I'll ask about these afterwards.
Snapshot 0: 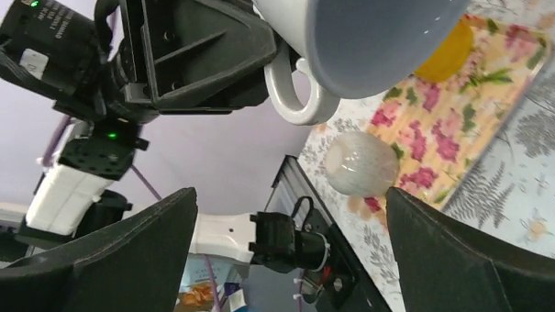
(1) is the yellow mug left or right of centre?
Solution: Right.
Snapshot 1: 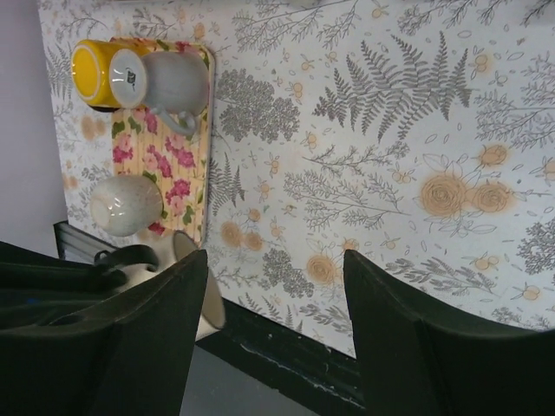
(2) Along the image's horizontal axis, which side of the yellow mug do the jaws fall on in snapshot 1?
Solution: Right.
